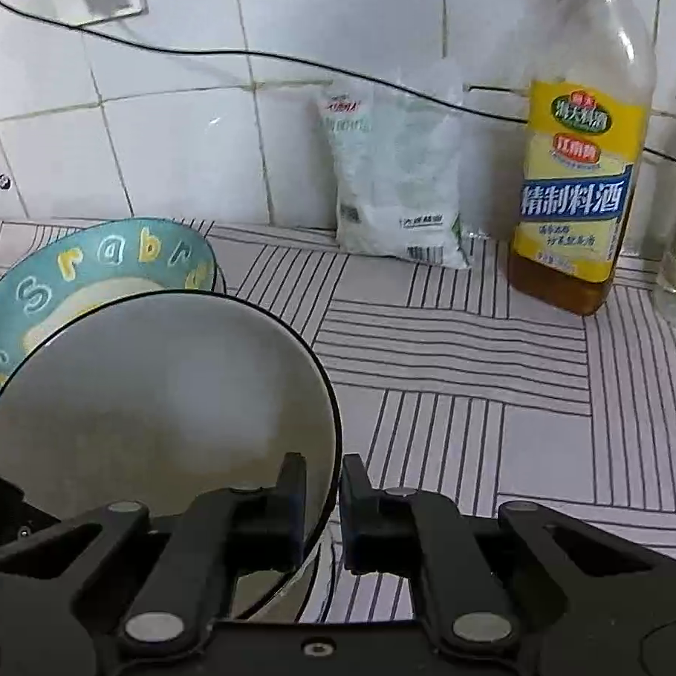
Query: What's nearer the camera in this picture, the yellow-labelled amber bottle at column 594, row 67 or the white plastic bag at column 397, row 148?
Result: I'd say the yellow-labelled amber bottle.
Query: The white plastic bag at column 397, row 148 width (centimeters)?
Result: Looks like 8.5 centimeters.
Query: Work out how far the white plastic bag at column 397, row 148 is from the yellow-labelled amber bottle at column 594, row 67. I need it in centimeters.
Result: approx 14.5 centimeters
